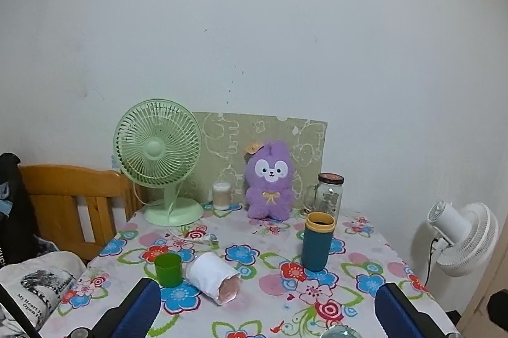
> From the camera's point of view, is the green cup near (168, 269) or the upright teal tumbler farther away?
the upright teal tumbler
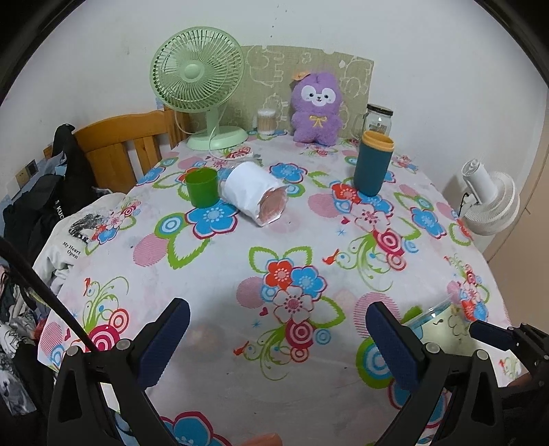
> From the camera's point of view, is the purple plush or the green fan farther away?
the purple plush
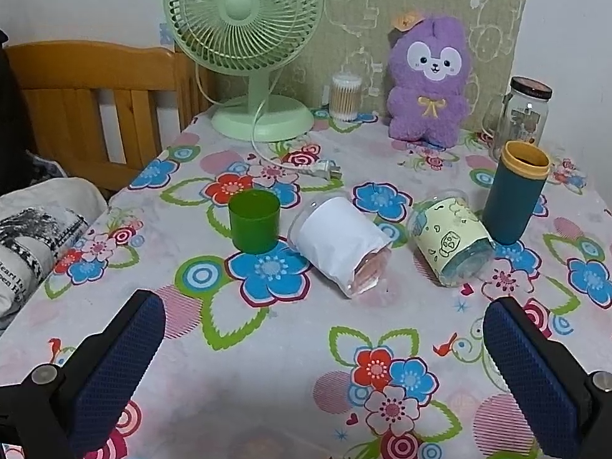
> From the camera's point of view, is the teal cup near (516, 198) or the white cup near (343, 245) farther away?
the teal cup
